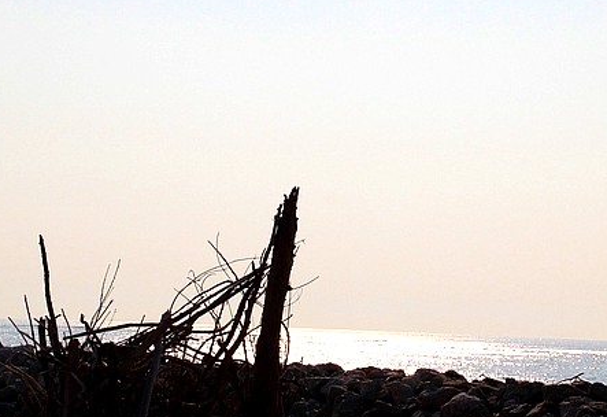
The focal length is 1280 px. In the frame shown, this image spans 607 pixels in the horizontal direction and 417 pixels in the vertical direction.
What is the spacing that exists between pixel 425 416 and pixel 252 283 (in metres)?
5.38

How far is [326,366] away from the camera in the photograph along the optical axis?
22.2 m

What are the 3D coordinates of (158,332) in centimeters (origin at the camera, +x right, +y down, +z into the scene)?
(-133, 114, 1180)

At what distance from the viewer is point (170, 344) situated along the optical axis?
12119mm

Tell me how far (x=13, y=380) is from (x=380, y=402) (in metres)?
6.82

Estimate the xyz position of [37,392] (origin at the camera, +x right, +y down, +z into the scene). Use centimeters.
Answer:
(-256, 178, 1246)

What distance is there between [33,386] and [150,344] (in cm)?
127

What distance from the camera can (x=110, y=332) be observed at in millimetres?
12102

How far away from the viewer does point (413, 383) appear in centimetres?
1836

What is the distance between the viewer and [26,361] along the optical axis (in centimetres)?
2405

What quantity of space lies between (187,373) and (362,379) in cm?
774

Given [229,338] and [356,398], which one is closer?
[229,338]

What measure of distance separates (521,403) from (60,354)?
23.6 ft

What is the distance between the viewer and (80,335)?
11.9 m

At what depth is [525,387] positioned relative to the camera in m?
17.2

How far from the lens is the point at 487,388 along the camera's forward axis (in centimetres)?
1859

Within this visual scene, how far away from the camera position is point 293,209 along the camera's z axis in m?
12.4

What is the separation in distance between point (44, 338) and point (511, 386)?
24.7ft

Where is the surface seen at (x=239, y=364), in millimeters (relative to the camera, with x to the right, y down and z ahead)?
(-633, 1534, 12649)
